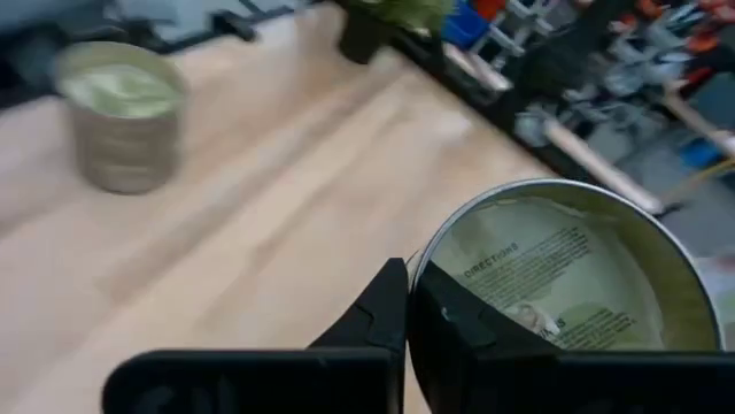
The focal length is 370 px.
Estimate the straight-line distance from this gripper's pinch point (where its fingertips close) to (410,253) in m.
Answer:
0.314

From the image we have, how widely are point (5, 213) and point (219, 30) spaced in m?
0.354

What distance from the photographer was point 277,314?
31.7 centimetres

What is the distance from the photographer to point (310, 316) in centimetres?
32.8

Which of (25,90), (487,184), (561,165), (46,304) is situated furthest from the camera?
(561,165)

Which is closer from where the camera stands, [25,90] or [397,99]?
[25,90]

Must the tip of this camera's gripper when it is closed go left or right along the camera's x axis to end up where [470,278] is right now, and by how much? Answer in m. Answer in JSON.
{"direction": "right", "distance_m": 0.023}

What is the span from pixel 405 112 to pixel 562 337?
512mm

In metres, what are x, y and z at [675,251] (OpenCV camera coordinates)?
(0.100, 0.014, 0.119)

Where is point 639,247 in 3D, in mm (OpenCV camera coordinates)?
(92, 13, 125)

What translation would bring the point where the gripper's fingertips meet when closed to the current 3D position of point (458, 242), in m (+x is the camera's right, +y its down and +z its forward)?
(0.019, -0.008, 0.012)

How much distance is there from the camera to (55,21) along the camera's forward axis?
1.250 feet

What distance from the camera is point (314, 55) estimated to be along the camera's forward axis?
57.3 centimetres

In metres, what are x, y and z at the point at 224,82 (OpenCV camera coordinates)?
(-0.175, -0.154, 0.450)

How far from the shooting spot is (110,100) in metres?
0.277

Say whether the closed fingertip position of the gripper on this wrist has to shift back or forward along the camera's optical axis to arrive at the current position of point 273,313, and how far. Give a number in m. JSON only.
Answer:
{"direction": "forward", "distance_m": 0.207}

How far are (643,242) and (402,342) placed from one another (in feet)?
0.352

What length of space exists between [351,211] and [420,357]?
33.3 cm

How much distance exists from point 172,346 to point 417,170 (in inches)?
14.08

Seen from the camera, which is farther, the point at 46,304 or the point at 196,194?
the point at 196,194

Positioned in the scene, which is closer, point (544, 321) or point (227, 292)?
point (544, 321)

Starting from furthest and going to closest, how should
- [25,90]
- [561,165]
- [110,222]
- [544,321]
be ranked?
1. [561,165]
2. [25,90]
3. [110,222]
4. [544,321]

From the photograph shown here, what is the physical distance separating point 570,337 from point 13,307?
329 millimetres

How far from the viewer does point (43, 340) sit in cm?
24.2

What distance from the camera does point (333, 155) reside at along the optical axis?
1.503 ft

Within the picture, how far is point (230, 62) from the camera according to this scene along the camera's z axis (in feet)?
1.563

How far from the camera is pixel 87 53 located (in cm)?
29.4
